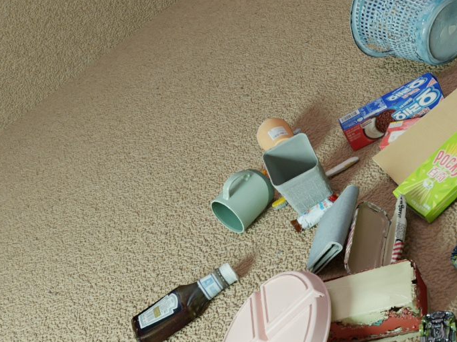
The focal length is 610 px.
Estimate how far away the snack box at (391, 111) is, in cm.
121.0
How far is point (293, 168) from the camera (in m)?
1.07
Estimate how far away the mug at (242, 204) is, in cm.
117.6
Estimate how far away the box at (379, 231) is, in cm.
93.1
